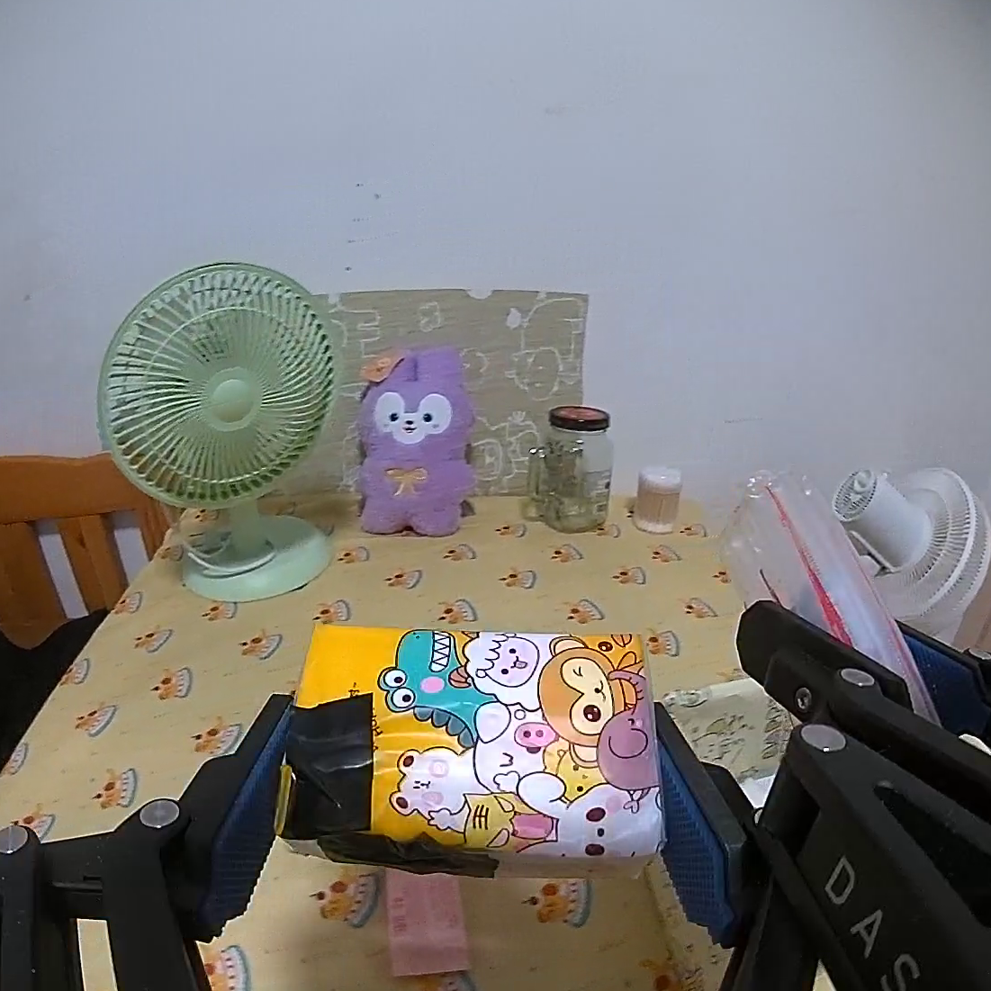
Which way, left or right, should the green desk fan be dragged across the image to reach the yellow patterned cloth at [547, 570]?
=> right
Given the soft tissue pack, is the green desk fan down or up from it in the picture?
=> up
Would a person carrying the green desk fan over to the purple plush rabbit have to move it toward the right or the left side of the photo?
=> right
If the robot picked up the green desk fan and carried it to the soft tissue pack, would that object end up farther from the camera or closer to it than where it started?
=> closer
